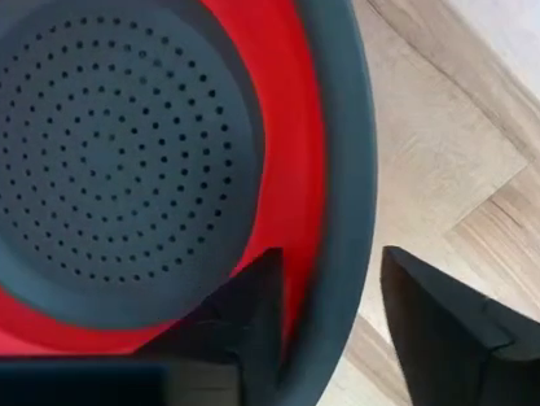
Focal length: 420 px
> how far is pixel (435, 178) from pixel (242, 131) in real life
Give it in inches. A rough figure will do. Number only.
3
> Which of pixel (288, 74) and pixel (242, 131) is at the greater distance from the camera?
pixel (242, 131)
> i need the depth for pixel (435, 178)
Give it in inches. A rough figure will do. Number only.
6
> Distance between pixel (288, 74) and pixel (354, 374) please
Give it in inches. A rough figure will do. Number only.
5
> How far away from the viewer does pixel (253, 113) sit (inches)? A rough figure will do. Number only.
6
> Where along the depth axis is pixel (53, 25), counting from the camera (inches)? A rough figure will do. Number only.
6
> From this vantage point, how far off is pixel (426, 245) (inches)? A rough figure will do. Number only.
6
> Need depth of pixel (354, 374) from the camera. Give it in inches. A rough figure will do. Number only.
7
